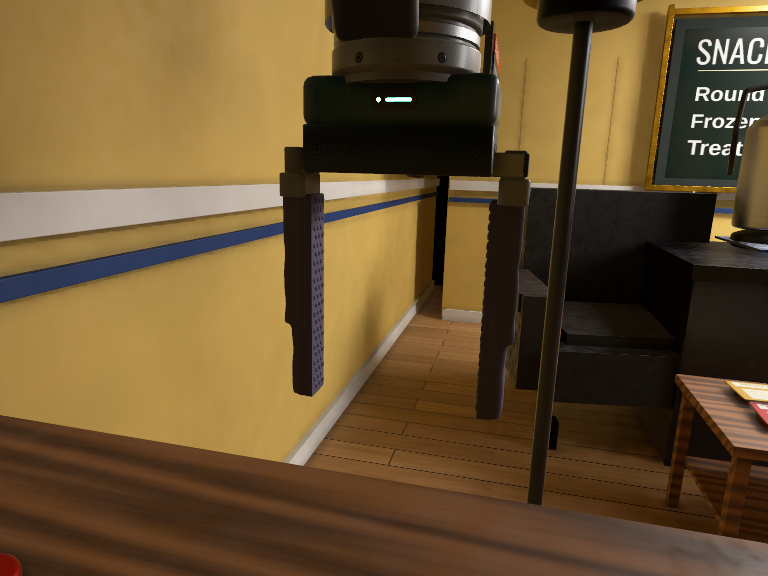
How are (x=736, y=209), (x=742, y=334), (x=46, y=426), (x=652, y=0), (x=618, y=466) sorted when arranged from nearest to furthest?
1. (x=46, y=426)
2. (x=742, y=334)
3. (x=618, y=466)
4. (x=736, y=209)
5. (x=652, y=0)

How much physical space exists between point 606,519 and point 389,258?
9.718 ft

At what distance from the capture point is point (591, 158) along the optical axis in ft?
12.209

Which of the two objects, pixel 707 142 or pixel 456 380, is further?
pixel 707 142

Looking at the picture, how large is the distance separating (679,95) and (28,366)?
3.874m

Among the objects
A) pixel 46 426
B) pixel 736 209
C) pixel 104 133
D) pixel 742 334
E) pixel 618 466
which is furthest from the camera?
pixel 736 209

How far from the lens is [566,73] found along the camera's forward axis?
11.978 feet

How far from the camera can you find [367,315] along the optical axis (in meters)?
2.943

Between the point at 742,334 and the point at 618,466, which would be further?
the point at 618,466

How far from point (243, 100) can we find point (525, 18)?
2.910 m

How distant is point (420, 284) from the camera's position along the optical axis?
4.637 metres

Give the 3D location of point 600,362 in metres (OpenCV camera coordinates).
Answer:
(0.863, 0.297, 2.102)

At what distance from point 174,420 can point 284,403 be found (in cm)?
66.3

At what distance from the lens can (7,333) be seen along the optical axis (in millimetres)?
818

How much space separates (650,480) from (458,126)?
2.241 m

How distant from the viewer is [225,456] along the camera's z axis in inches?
19.95

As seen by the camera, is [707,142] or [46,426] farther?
[707,142]

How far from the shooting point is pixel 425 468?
2079mm

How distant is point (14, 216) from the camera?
30.98 inches

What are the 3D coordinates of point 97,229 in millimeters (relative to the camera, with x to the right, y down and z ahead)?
(-532, -109, 979)

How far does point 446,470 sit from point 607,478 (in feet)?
2.046

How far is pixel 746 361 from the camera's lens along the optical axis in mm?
1997

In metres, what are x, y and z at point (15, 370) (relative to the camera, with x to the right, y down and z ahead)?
(-0.585, 0.131, 0.837)
